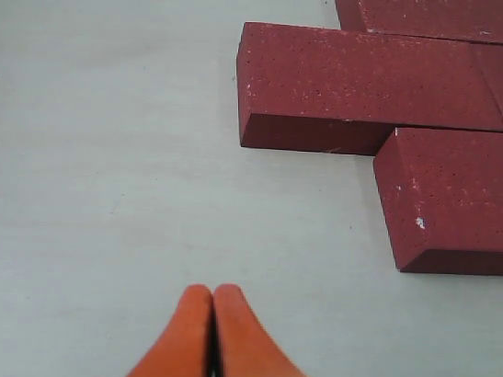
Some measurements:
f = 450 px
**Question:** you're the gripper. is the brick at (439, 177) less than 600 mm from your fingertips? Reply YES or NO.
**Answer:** YES

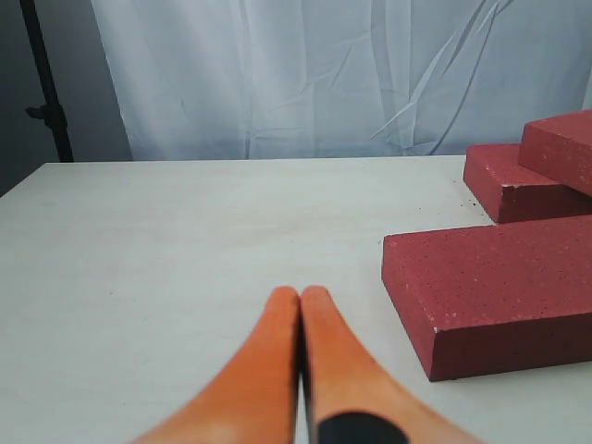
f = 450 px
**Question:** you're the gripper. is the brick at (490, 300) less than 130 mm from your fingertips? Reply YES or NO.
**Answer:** NO

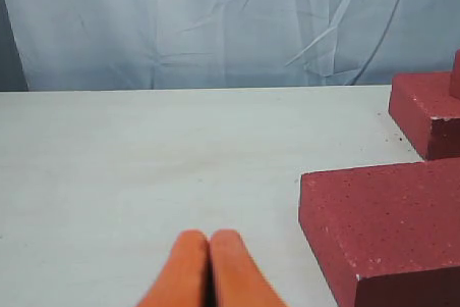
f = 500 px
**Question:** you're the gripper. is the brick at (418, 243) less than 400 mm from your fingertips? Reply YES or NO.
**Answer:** YES

